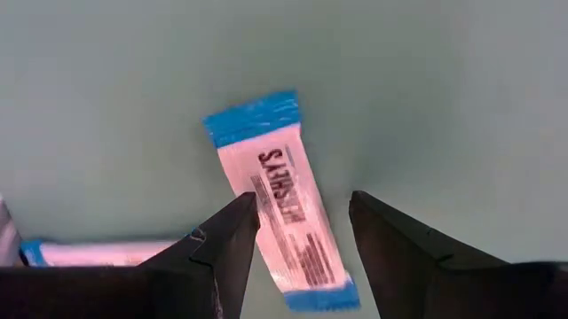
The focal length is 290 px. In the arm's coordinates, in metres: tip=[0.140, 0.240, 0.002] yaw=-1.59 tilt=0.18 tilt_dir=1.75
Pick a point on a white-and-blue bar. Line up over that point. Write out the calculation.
White-and-blue bar: at (280, 213)
Where the gripper would land: (313, 195)
Error right in the image ≈ -0.014 m
Error up in the image ≈ -0.009 m
Image right, in the arm's axes = (cos(yaw), sin(yaw)) = (cos(-1.59), sin(-1.59)) = (-0.019, -1.000)
Image up, in the arm's axes = (-sin(yaw), cos(yaw)) = (1.000, -0.019)
Move = error right · image right + error up · image up = -0.014 · (-0.019, -1.000) + (-0.009) · (1.000, -0.019) = (-0.009, 0.014) m
Goal = tip + move = (0.140, 0.240) + (-0.009, 0.014) = (0.131, 0.254) m
Distance to move = √((-0.009)² + 0.014²) = 0.017 m
Lined up before moving (within 0.02 m)? 0.017 < 0.02, so yes
